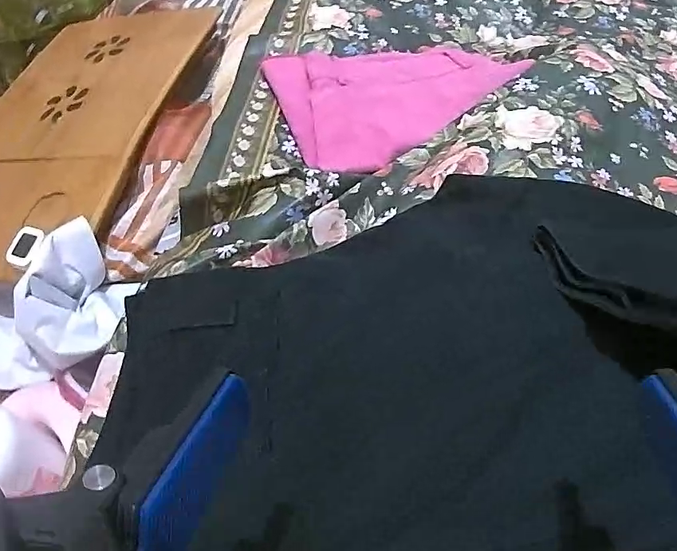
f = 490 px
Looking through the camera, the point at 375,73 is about 491 millimetres away.
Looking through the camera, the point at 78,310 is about 417 millimetres away.
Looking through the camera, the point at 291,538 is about 184 millimetres away.
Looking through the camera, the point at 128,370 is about 281 millimetres away.
